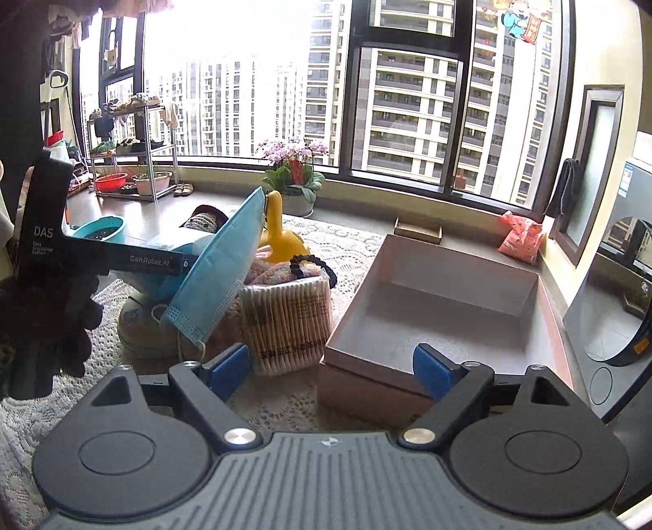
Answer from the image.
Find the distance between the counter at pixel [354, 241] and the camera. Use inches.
18.5 inches
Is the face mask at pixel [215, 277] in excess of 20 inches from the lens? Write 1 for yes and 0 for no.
0
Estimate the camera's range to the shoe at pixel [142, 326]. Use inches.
9.5 inches
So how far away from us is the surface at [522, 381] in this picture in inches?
3.2 inches
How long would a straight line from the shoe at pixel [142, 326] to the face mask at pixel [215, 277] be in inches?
3.5 inches
